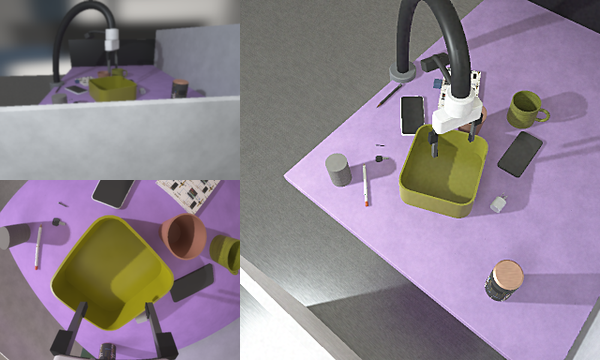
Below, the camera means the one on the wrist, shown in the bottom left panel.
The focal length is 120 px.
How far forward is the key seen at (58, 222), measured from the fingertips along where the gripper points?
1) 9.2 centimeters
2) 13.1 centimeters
2
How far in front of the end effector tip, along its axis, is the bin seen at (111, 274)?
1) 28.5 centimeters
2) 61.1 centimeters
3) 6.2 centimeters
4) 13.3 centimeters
4
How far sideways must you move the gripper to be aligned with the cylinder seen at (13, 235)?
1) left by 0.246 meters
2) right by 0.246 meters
1
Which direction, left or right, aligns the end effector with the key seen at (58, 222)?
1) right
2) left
2
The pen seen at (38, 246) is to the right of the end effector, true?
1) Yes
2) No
2
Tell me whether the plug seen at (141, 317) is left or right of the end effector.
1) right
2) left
1
